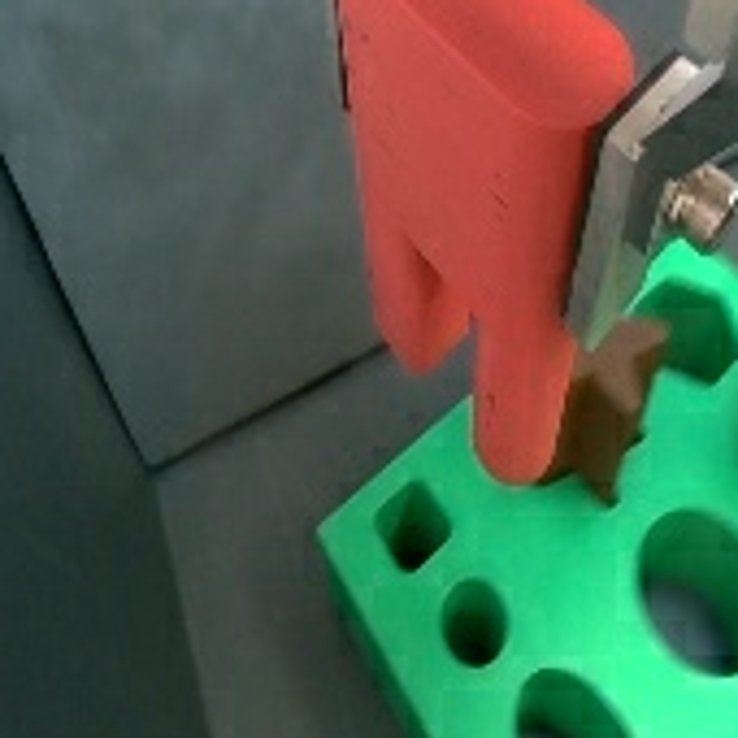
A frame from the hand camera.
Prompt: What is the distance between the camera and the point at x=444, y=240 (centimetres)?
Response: 14.7 cm.

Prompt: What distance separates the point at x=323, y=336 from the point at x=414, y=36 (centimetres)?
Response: 26.2 cm.

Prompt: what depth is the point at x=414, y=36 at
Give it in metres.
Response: 0.122 m.

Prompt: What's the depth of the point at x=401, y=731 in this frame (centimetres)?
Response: 29.4 cm.

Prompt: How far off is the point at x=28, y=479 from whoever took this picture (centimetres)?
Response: 26.0 cm.

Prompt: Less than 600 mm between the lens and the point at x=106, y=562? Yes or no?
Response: Yes.

